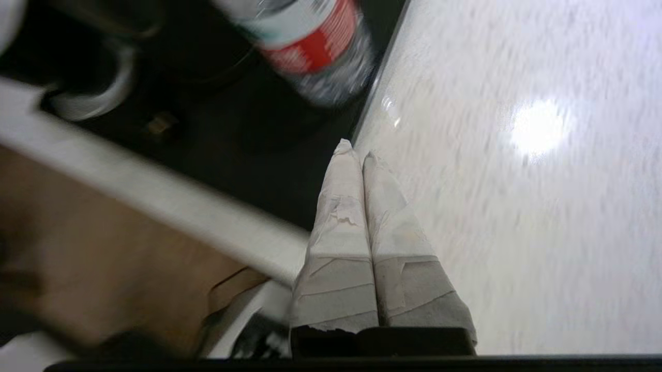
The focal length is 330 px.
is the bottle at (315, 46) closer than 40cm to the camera yes
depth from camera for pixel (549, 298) 20.8cm
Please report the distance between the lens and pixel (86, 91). 32.1cm
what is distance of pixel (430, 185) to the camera 24.1cm
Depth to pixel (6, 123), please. 40.4cm
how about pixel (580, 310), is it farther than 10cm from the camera yes
